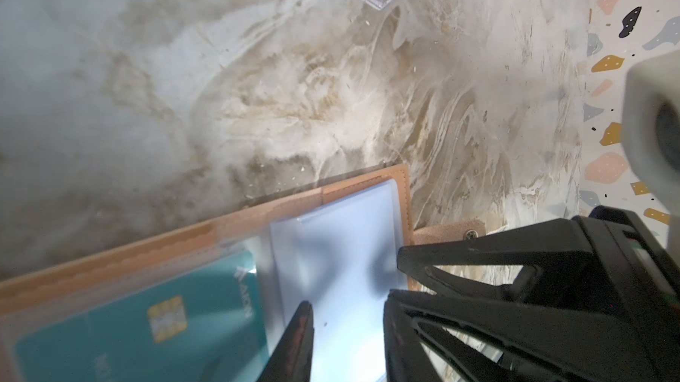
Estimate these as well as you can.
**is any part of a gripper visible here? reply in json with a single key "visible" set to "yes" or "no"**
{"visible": "yes"}

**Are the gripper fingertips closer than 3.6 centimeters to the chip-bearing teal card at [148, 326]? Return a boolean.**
false

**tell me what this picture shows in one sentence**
a black gripper is reaching over a tan holder with clear pockets, which has a teal chip card and a plain pale card in it.

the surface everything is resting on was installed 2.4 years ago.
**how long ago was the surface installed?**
2.4 years ago

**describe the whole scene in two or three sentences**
a tan, stitched holder with clear pockets lies on a glossy marbled surface in white, grey and brown, with a teal card and a pale card inside. black gripper fingers come in from the lower right. at the right edge there's a pale area with a speckled pattern of orange, pink, grey and black chips.

